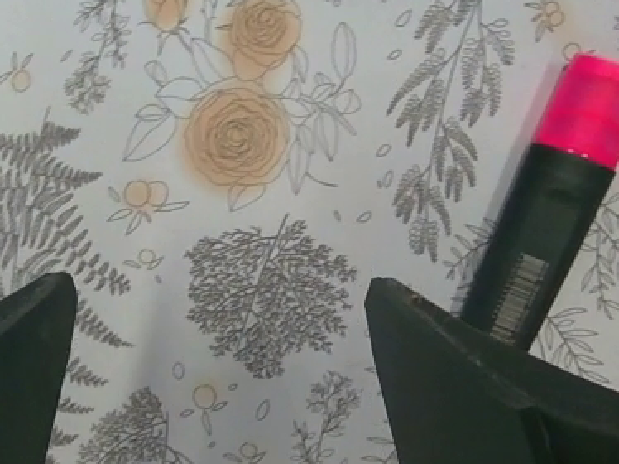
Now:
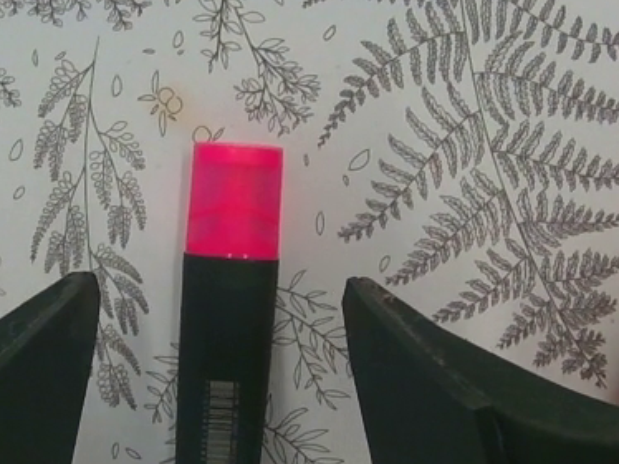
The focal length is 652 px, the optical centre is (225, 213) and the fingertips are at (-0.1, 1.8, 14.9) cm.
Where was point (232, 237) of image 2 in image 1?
[586, 141]
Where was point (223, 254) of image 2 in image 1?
[573, 153]
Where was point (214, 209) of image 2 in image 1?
[577, 113]
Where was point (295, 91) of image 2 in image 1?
out of view
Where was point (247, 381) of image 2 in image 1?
[554, 265]
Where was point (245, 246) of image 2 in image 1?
[595, 152]
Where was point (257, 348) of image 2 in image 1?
[571, 241]
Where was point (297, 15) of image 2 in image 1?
out of view
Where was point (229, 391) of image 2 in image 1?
[537, 268]
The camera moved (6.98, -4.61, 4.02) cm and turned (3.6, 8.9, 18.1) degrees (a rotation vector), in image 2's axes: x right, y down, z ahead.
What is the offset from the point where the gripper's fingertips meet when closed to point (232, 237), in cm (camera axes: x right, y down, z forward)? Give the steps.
Same point in image 1: (586, 141)
Lens distortion: small
Without the rotation = (586, 141) rotated by (-3.6, -8.9, -18.1) degrees = (432, 100)
Parallax in x = 432 − 232 = 200 px
Pixels from centre = 432 − 225 = 207 px
Depth = (focal length × move right − pixels from centre × move ahead) ÷ parallax = (652 × 6.98 − 207 × 4.02) ÷ 200 = (4550.96 − 832.14) ÷ 200 = 3718.82 ÷ 200 = 18.6 cm
Right of the camera = (x − centre x) × depth ÷ focal length = (232 − 225) × 18.6 ÷ 652 = 0.2 cm
Down from the camera = (y − centre y) × depth ÷ focal length = (237 − 213) × 18.6 ÷ 652 = 0.7 cm
From the fingertips = (right, down, depth) − fingertips = (0.2, 0.7, 18.6) − (-0.1, 1.8, 14.9) = (0.3, -1.1, 3.7) cm
Between the fingers? no
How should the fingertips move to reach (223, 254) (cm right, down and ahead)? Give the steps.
Same point in image 1: (573, 153)
Lens distortion: small
Without the rotation = (573, 153) rotated by (-3.6, -8.9, -18.1) degrees = (425, 114)
Parallax in x = 425 − 223 = 202 px
Pixels from centre = 425 − 225 = 200 px
Depth = (focal length × move right − pixels from centre × move ahead) ÷ parallax = (652 × 6.98 − 200 × 4.02) ÷ 202 = (4550.96 − 804) ÷ 202 = 3746.96 ÷ 202 = 18.5 cm
Right of the camera = (x − centre x) × depth ÷ focal length = (223 − 225) × 18.5 ÷ 652 = -0.1 cm
Down from the camera = (y − centre y) × depth ÷ focal length = (254 − 213) × 18.5 ÷ 652 = 1.2 cm
From the fingertips = (right, down, depth) − fingertips = (-0.1, 1.2, 18.5) − (-0.1, 1.8, 14.9) = (0.0, -0.6, 3.6) cm
Between the fingers? no
